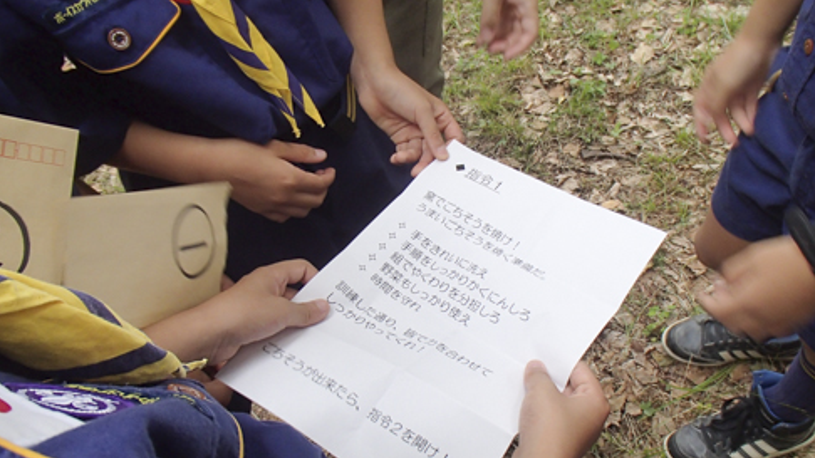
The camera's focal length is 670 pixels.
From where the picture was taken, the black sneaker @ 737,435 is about 34 inches away.
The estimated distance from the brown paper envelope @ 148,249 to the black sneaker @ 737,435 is 29 inches.
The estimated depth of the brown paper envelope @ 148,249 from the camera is 21 inches.
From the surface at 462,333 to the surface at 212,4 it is 14 inches.
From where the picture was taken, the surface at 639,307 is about 41 inches away.
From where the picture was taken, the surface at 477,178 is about 27 inches away.
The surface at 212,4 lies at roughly 22 inches from the camera.
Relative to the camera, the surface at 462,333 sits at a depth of 23 inches.
